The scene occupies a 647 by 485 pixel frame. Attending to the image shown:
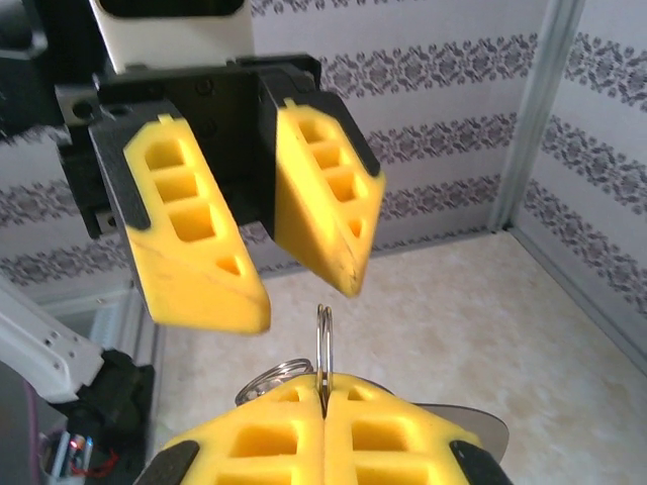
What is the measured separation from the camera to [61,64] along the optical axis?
181 mm

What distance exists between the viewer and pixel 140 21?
129 mm

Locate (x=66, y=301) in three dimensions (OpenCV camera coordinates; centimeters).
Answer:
(-48.8, 10.4, 74.7)

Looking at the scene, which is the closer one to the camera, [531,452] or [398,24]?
[531,452]

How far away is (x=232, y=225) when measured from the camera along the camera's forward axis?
4.14 inches

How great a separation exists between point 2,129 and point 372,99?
0.562 metres

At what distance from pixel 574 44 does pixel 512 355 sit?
0.518 m

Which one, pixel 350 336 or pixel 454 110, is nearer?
pixel 350 336

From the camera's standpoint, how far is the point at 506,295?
2.331 feet

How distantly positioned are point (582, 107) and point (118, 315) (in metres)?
0.884

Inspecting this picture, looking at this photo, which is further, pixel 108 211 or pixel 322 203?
pixel 108 211

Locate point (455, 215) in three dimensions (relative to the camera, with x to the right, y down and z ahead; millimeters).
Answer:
(292, -69, 881)

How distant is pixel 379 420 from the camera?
7.1cm

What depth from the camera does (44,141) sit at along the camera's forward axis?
595 mm

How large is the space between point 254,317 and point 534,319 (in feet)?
2.238

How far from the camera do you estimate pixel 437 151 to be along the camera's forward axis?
76.4cm

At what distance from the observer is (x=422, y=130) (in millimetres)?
730
